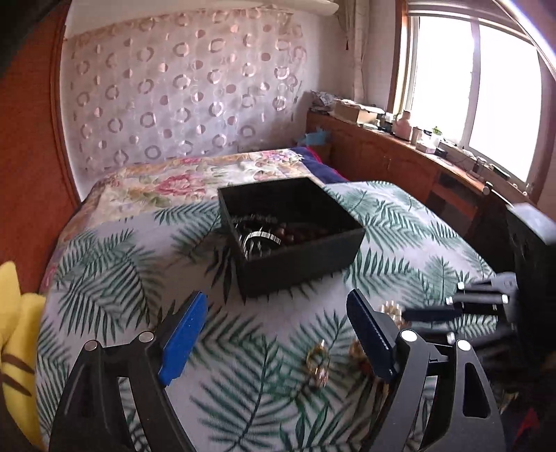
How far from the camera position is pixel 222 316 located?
0.181 m

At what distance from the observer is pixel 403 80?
4.295ft

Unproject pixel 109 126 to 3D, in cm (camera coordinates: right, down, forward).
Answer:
(-148.3, -98.0, 126.0)

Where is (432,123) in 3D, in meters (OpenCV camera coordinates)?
(1.320, -0.966, 1.269)

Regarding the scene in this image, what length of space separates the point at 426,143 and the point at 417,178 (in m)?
0.310

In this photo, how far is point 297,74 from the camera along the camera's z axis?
5.455ft

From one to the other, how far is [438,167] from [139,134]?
2.316m

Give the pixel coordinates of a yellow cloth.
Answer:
(17,333)

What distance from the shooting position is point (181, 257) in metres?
0.233

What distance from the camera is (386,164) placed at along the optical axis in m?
1.347

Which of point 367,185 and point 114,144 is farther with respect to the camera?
point 114,144

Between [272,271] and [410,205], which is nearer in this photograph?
[272,271]

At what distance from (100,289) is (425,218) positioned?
0.532 m

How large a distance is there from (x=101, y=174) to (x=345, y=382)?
7.514 ft

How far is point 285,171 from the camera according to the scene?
3.808 ft

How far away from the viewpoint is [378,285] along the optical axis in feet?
0.720

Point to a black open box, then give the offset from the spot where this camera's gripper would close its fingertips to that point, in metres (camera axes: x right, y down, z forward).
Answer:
(298, 264), offset (0.019, -0.009, 0.062)

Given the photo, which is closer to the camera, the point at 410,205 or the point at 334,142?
the point at 410,205

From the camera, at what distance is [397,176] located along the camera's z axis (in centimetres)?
128.7
